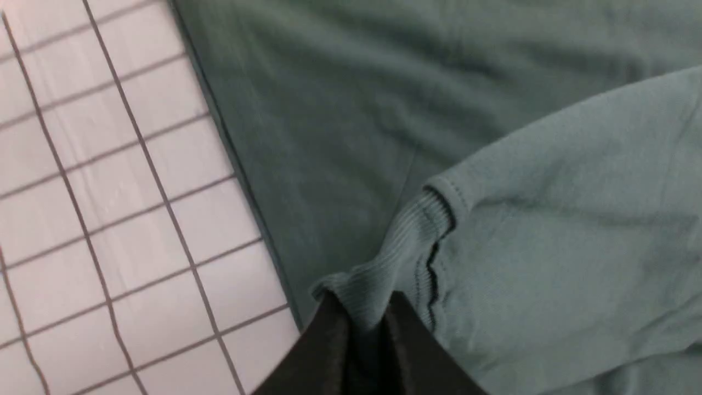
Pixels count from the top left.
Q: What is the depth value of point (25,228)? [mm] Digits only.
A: 281
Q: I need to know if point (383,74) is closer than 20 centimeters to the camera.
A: No.
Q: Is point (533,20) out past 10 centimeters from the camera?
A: Yes.
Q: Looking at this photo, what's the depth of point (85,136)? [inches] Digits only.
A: 11.4
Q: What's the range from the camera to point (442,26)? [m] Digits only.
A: 0.289
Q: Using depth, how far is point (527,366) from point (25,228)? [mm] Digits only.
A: 279
